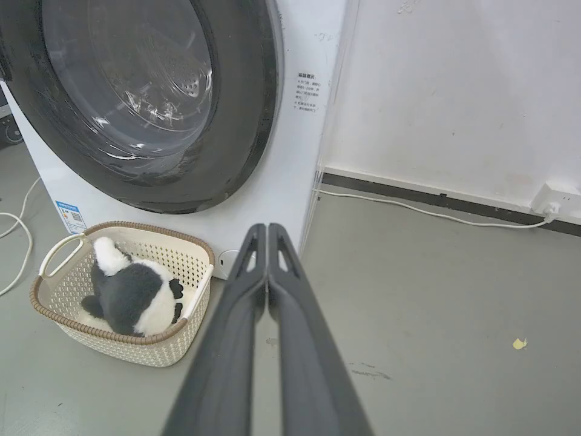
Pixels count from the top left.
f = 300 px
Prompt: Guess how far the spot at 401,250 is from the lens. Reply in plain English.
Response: The spot at 401,250 sits 86.3 cm from the camera.

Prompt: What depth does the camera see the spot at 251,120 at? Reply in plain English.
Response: Measured from the camera, the spot at 251,120 is 37.2 cm away.

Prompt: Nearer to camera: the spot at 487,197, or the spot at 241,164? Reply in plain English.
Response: Of the spot at 487,197 and the spot at 241,164, the shallower in depth is the spot at 241,164.

